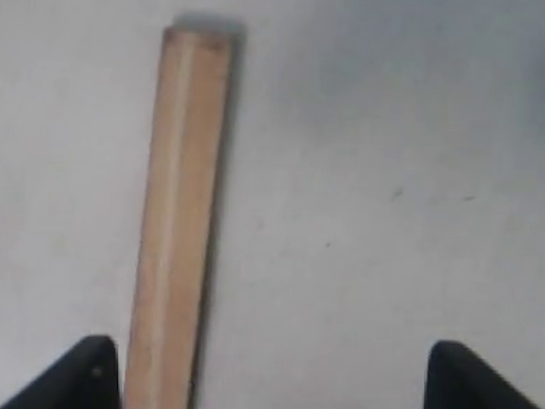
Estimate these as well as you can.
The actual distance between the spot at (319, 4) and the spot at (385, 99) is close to 0.029 m.
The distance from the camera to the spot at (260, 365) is 0.184 m.
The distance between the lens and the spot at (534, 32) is 0.168 m.
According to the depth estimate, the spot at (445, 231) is 0.176 m from the camera.
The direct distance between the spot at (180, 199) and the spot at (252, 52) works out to 0.041 m.
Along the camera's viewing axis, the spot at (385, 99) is 0.172 m out.
